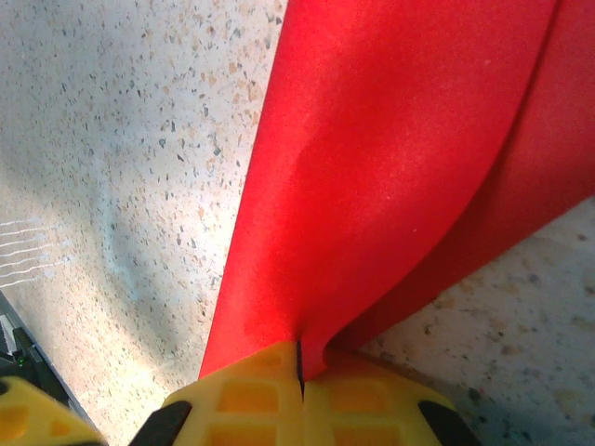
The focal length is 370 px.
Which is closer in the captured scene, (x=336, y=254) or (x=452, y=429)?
(x=452, y=429)

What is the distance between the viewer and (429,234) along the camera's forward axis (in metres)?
0.064

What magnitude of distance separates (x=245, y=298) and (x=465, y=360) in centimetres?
5.7

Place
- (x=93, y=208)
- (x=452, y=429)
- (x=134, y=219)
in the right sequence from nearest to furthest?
(x=452, y=429), (x=134, y=219), (x=93, y=208)

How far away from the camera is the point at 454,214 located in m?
0.060

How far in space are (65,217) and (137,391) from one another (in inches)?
4.56

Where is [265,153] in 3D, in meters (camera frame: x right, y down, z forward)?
(-0.008, -0.017, 0.083)

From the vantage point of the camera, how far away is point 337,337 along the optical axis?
0.084 m

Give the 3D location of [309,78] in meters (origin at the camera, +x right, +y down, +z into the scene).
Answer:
(0.002, -0.029, 0.070)

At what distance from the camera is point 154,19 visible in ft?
0.366

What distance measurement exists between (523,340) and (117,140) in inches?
6.04

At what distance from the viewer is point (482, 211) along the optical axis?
57 millimetres

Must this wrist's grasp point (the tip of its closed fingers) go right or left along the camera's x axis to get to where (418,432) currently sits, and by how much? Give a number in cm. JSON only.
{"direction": "right", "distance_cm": 1.7}

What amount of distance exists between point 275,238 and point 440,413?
48 mm

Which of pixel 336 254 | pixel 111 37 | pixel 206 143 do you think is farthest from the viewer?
pixel 111 37

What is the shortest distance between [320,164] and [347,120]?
0.011 meters

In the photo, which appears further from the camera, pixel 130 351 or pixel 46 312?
pixel 46 312

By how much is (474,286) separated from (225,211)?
0.070 meters

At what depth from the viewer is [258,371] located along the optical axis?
74 mm

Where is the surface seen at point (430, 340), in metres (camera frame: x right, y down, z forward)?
(0.025, 0.022, 0.070)

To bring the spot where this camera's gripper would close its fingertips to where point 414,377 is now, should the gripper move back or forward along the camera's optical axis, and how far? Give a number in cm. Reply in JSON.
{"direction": "back", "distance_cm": 1.9}

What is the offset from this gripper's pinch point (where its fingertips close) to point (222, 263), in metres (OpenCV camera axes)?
(-0.025, -0.023, 0.021)

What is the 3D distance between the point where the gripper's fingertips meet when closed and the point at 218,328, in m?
0.035

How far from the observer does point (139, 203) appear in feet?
0.482

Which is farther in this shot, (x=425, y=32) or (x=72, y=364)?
(x=72, y=364)

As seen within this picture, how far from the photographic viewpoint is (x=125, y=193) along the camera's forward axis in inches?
6.12

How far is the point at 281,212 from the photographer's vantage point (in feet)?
0.273
